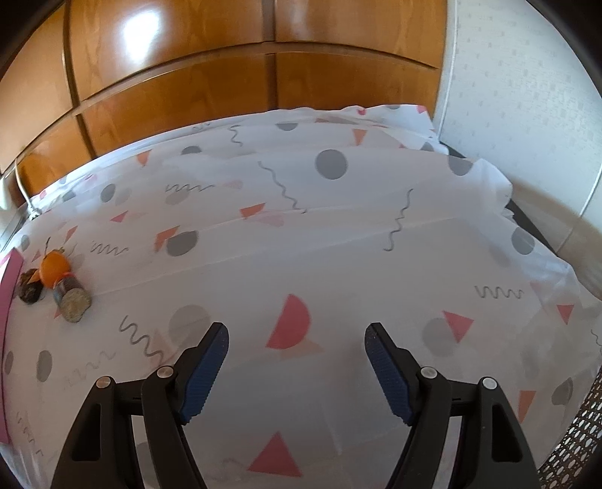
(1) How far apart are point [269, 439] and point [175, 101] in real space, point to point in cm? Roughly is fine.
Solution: Looks like 47 centimetres.
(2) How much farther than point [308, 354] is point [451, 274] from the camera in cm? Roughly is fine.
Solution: Roughly 3 centimetres farther from the camera.
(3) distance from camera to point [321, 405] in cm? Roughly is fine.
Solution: 11 centimetres.
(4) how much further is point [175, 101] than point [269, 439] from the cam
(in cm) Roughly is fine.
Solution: Point [175, 101] sits 20 centimetres further back.
